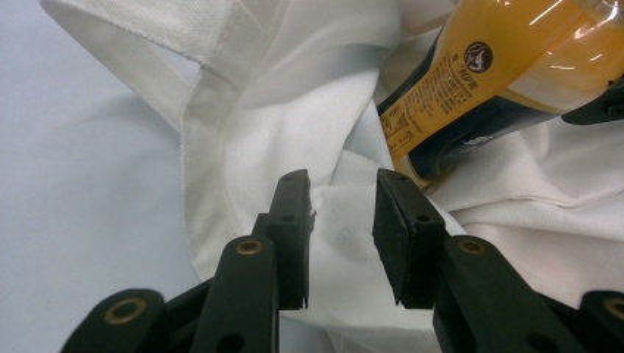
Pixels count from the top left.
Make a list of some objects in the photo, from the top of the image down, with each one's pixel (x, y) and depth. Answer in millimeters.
orange bottle: [496, 68], 105 mm
white cloth bag: [255, 93], 151 mm

